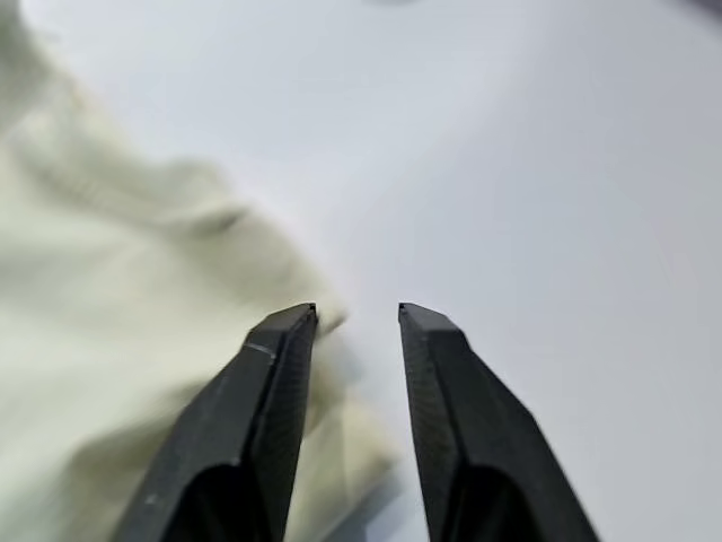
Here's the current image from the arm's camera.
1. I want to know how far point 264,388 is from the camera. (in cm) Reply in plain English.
Roughly 6.2 centimeters from the viewpoint.
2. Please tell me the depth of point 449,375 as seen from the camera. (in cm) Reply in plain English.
6.5 centimeters from the camera.
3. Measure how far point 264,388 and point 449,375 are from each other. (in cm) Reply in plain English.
3.4 centimeters
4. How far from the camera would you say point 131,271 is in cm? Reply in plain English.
Maybe 11.9 centimeters.
